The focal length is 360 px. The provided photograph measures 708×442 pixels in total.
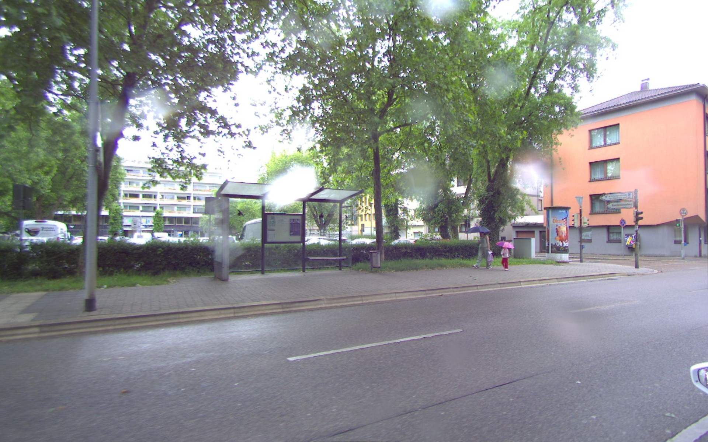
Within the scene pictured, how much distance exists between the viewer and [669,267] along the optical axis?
55.4 ft

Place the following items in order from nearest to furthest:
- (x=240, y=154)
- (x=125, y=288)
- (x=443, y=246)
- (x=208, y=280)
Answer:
1. (x=125, y=288)
2. (x=208, y=280)
3. (x=240, y=154)
4. (x=443, y=246)

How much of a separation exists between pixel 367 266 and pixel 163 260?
707 cm

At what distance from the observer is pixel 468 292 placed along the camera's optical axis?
983 centimetres

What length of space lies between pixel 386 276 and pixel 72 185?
169 feet

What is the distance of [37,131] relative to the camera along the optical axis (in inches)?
826

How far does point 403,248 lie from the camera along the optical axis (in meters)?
18.0

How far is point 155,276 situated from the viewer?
1079 centimetres

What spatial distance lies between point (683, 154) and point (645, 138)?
280cm

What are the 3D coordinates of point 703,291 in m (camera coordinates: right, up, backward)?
(9.28, -1.74, -9.72)

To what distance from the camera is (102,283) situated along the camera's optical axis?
9119 millimetres

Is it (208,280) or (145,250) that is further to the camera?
(145,250)

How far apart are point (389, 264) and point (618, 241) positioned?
1038 inches

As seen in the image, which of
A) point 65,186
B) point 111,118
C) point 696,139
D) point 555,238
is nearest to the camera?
point 111,118

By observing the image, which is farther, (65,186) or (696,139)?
(65,186)

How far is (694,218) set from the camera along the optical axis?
89.6 ft

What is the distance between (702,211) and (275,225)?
32602 millimetres

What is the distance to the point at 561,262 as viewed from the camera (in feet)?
57.4

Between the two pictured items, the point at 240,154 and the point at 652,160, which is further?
the point at 652,160

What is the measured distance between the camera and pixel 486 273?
12.5 meters

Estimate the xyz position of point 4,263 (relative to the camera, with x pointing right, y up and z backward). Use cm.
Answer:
(-1019, -109, -1049)

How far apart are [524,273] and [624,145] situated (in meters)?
24.5

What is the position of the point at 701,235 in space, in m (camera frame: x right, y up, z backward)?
(27.55, -0.95, -28.99)
